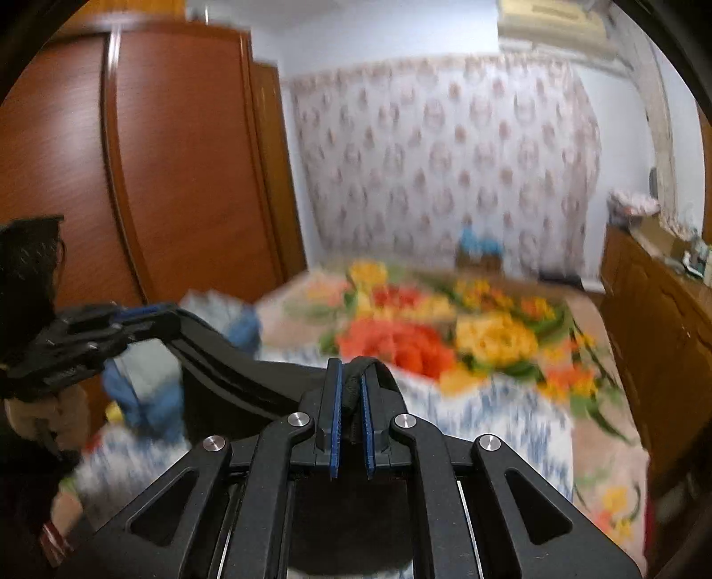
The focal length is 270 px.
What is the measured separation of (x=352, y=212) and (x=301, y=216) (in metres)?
0.486

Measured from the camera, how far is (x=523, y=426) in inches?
10.97

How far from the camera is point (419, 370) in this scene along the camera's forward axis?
2.535 feet

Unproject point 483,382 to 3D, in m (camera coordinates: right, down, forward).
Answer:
(0.379, 0.246, 0.678)

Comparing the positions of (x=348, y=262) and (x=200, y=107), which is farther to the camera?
(x=348, y=262)

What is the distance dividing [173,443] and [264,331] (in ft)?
2.136

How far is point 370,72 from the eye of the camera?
1.477 metres

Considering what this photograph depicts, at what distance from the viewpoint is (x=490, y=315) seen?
95.2cm

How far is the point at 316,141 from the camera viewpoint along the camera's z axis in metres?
1.913

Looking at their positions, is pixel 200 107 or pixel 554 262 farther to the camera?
pixel 554 262

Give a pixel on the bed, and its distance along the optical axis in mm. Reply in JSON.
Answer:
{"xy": [511, 427], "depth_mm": 284}

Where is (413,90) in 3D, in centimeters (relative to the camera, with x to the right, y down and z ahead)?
(43.5, -138.7, 144.0)

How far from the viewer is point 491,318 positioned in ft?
3.069

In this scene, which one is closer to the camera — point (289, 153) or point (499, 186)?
point (499, 186)

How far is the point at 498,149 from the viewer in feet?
4.624

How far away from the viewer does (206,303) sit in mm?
447

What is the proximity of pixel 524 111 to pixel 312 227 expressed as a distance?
6.306ft

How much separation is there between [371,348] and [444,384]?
0.908ft
